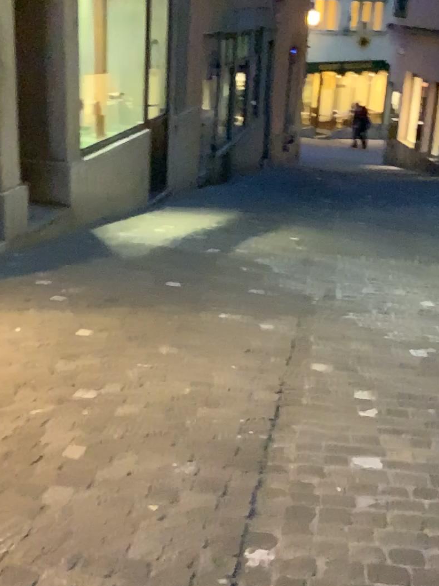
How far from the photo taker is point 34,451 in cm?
304

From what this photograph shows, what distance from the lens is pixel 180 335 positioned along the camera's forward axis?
4.55 metres

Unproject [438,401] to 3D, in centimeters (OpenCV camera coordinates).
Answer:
(94, 47, 384)

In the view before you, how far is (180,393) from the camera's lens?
3.72 meters

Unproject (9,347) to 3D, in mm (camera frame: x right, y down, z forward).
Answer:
(-973, 254, 4105)

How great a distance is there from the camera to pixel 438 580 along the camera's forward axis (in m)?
2.42

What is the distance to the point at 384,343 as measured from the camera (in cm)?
468

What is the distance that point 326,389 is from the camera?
155 inches

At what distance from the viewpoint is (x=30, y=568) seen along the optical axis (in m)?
2.33

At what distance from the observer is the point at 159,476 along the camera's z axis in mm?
2943

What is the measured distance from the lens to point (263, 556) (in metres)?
2.52
